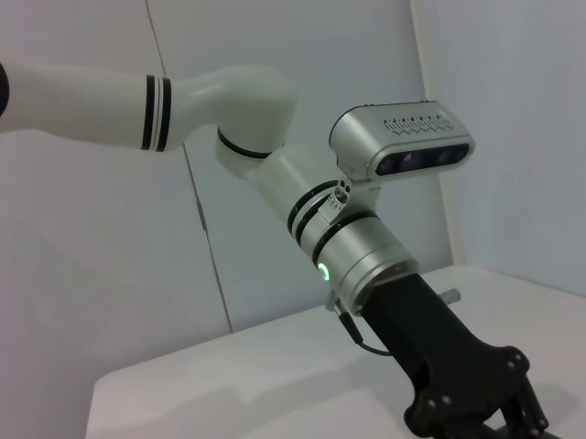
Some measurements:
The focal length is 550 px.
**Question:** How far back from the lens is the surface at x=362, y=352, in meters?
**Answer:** Approx. 0.70 m

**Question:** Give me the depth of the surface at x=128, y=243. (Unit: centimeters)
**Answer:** Approx. 83 cm

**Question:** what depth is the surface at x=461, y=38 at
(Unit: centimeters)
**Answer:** Approx. 84 cm

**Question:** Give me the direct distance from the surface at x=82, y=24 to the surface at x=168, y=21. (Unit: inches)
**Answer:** Approx. 5 in

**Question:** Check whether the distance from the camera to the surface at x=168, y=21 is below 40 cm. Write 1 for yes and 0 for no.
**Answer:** 0

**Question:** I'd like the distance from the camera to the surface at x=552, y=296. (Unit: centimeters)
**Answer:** Approx. 76 cm

